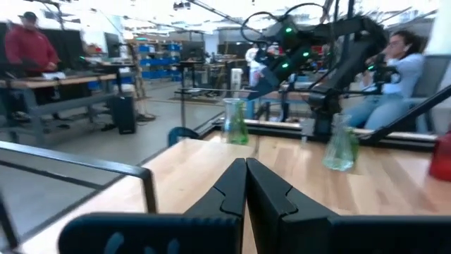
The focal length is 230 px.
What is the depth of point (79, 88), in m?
3.488
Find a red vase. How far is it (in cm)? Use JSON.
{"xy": [440, 161], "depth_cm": 49.4}
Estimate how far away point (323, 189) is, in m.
0.463
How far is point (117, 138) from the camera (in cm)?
329.6
